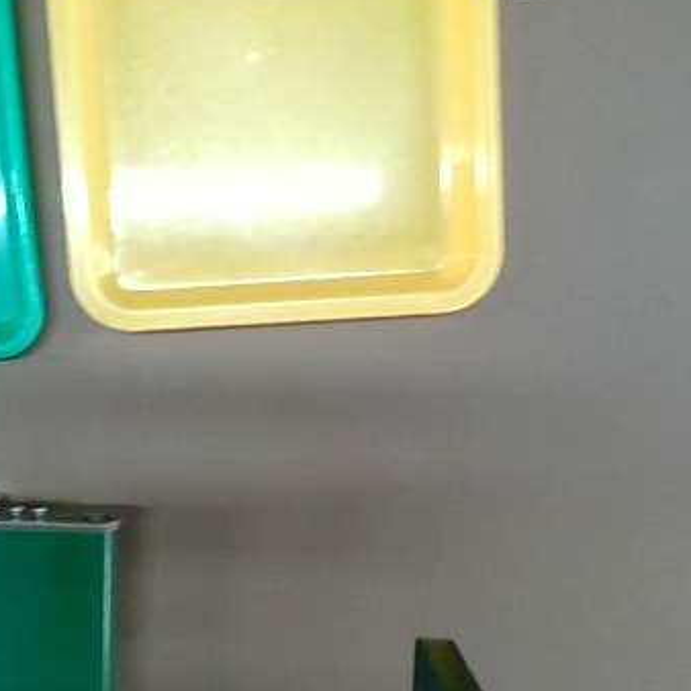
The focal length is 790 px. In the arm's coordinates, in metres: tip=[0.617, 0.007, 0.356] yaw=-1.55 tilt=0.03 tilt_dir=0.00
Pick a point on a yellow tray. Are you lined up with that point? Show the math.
Yellow tray: at (279, 39)
Going straight down, the gripper lands at: (218, 415)
Gap right in the image ≈ 0.041 m
Gap up in the image ≈ 0.237 m
Image right, in the arm's axes = (cos(yaw), sin(yaw)) = (cos(-1.55), sin(-1.55)) = (0.021, -1.000)
Image up, in the arm's axes = (-sin(yaw), cos(yaw)) = (1.000, 0.021)
Move = gap right * image right + gap up * image up = 0.041 * (0.021, -1.000) + 0.237 * (1.000, 0.021) = (0.238, -0.036) m
Goal = tip + move = (0.617, 0.007) + (0.238, -0.036) = (0.855, -0.029) m
Length of the move = sqrt(0.238^2 + (-0.036)^2) = 0.241 m
Lined up (within 0.02 m)? 0.241 >= 0.02, so no
